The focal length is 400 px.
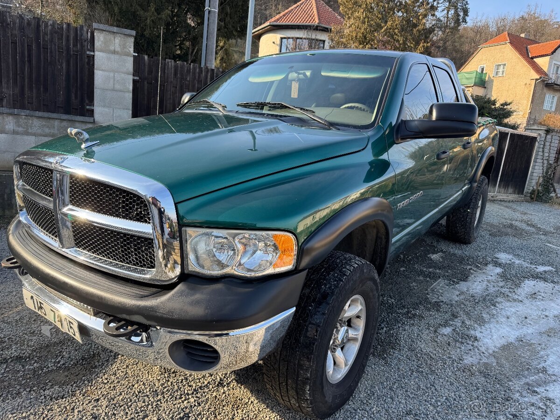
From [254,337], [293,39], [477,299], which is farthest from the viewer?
[293,39]

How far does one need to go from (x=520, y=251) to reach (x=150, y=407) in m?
4.89

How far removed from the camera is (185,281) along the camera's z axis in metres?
1.51

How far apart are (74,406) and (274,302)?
1.27 m

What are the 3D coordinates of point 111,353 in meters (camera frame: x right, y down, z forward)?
(-1.02, 0.87, 2.41)

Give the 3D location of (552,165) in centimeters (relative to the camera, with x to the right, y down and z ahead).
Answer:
(719, -118, 1050)

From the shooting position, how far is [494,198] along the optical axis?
9.73 meters

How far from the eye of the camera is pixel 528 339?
295 centimetres

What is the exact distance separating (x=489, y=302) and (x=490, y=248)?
185 centimetres

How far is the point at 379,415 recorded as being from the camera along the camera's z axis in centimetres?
207

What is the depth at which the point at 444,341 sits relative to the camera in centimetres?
280

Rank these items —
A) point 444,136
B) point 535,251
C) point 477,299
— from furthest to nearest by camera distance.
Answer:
point 535,251 → point 477,299 → point 444,136

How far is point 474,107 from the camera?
250cm

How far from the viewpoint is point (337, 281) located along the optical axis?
1.79m

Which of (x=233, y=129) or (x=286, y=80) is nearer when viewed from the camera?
(x=233, y=129)

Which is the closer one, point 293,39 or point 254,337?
point 254,337

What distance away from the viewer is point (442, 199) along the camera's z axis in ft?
11.3

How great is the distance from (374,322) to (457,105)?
4.56ft

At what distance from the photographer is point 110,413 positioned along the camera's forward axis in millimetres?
1965

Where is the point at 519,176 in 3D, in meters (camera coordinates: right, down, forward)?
(6.12, -0.86, 10.17)

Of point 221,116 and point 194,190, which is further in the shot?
point 221,116

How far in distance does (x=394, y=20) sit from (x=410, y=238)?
61.0ft

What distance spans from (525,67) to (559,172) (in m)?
29.6
